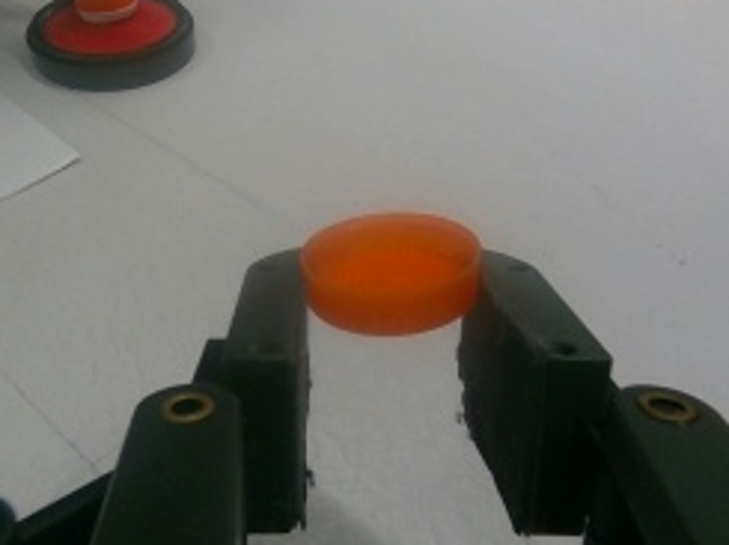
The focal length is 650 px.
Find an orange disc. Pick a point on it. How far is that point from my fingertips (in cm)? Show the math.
Where the fingertips would meet: at (380, 305), depth ~ 11.2 cm
Orange disc: at (388, 263), depth ~ 10.6 cm
Ahead = object depth - fingertip depth = 10.6 - 11.2 = -0.6 cm
Right of the fingertips ~ 0.1 cm
Down from the fingertips ~ -0.7 cm
Total distance = sqrt(ahead**2 + right**2 + down**2) = sqrt((-0.6)**2 + 0.1**2 + (-0.7)**2) = 0.9 cm
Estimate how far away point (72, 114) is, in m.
0.25
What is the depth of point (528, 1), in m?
0.33
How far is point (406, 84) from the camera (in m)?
0.27
